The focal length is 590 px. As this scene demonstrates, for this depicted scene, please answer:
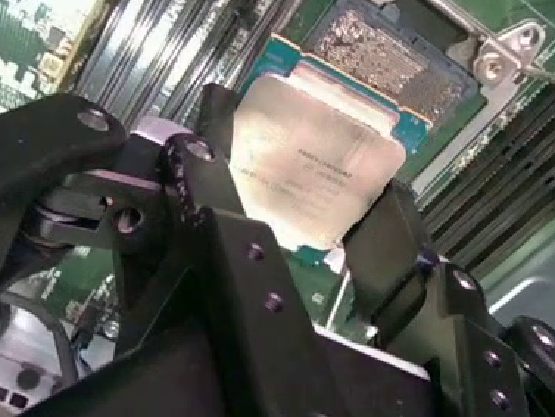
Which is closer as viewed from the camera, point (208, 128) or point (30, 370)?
point (208, 128)

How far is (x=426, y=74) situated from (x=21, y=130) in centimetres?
12.1

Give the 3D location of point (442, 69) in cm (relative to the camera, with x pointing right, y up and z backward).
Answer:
(4.9, 4.1, -17.3)

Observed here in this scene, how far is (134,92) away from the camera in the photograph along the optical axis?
18.0 centimetres

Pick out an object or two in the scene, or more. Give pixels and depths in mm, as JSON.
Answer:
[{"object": "cpu", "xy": [312, 171], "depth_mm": 150}]

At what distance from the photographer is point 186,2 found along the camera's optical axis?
0.165 m

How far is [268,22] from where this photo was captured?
0.554 feet

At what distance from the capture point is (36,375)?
0.928ft

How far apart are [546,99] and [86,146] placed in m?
0.142

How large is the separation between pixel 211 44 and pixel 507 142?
0.100 meters

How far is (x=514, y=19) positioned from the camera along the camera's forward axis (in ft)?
0.553

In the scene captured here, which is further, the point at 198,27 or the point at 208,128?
the point at 198,27

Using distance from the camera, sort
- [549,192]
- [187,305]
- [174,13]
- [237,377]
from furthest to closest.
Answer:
[549,192] > [174,13] > [187,305] > [237,377]

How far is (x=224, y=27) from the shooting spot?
169mm

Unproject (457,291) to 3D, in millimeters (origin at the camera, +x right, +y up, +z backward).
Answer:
(37, -17, -120)

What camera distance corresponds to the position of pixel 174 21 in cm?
16.8

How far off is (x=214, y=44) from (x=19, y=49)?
0.060 m

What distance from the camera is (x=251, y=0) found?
0.541 ft
